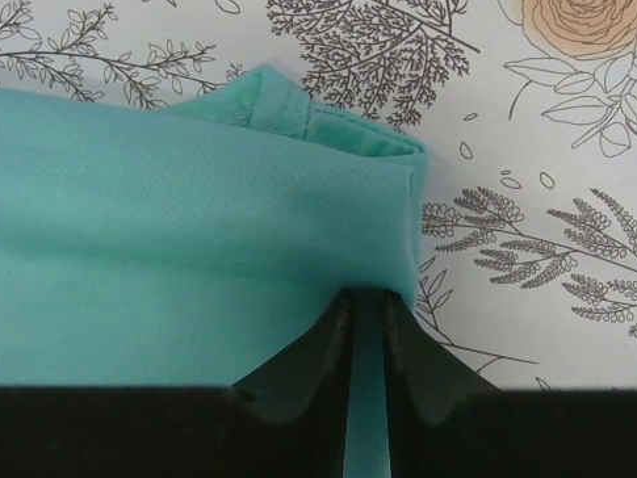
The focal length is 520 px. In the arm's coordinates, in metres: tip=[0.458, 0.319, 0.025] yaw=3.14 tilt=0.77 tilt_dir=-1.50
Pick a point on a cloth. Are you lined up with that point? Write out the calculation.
Cloth: at (133, 247)
Where the gripper would land if lowered straight down: (367, 300)
Gap right in the image ≈ -0.067 m
Gap up in the image ≈ 0.015 m
Image right, in the arm's axes = (cos(yaw), sin(yaw)) = (cos(3.14), sin(3.14)) = (-1.000, 0.002)
Image up, in the arm's axes = (-sin(yaw), cos(yaw)) = (-0.002, -1.000)
Move = gap right × image right + gap up × image up = -0.067 × (-1.000, 0.002) + 0.015 × (-0.002, -1.000) = (0.067, -0.015) m
New position = tip + move = (0.458, 0.319) + (0.067, -0.015) = (0.525, 0.304) m
Length of the move = √(0.067² + (-0.015)²) = 0.069 m
Lined up (within 0.02 m)? 0.069 ≥ 0.02, so no
